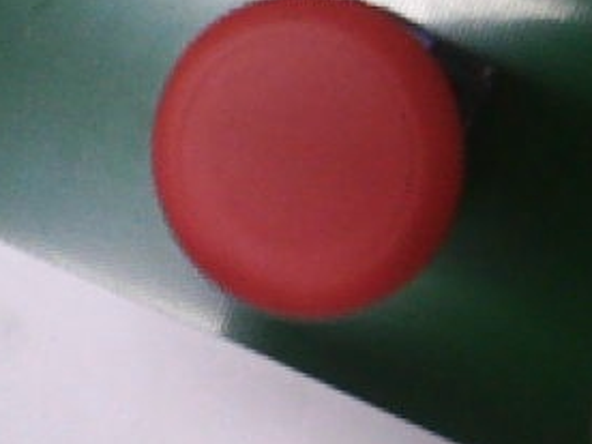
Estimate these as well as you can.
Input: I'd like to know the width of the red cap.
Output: 1.4 inches
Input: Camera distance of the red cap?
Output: 4.4 inches
